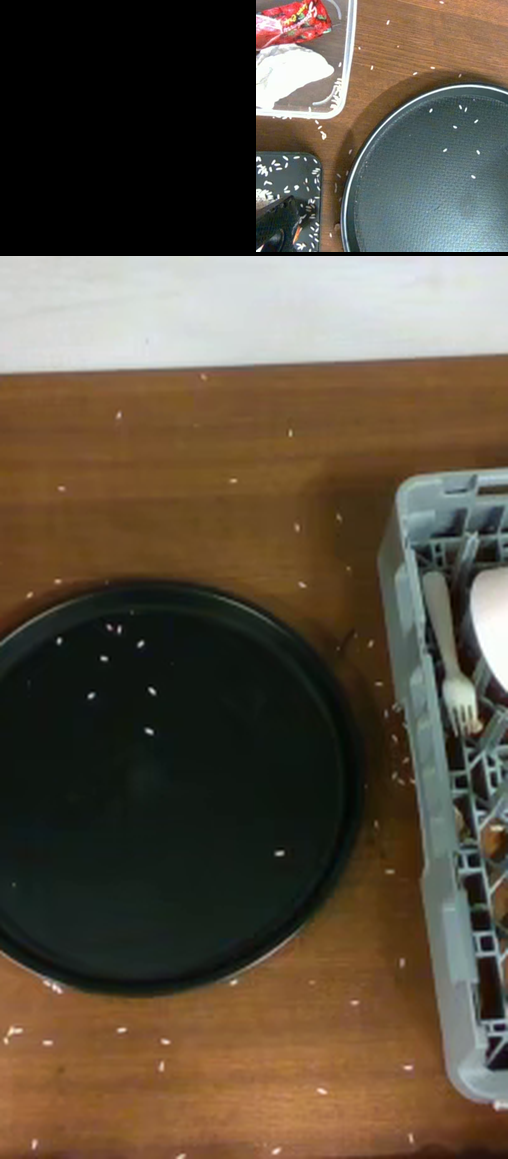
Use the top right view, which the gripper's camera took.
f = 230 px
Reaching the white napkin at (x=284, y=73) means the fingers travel 6in left, 0in up and 8in forward.
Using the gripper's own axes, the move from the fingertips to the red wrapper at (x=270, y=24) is 7in left, 2in up and 9in forward.
